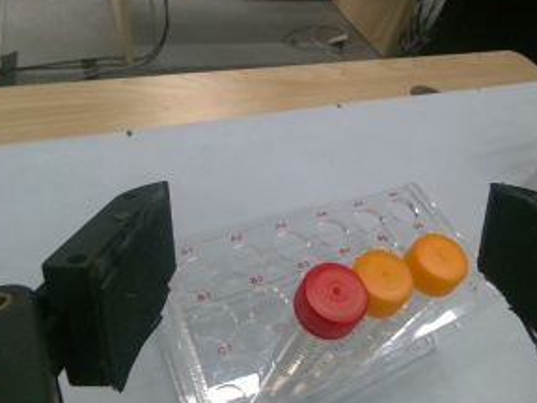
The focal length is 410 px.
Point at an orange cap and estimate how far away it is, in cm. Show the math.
Position in the image: (379, 267)
Edges: (375, 251), (395, 313)
Size in the image = sqrt((395 - 375)^2 + (313 - 251)^2) = 65 px
True size: about 2.1 cm
Distance from the camera = focal length * true size / size in the image = 410 * 2.1 / 65 = 13.2 cm
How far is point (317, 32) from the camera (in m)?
2.04
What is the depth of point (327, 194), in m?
0.32
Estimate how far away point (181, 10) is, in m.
1.92
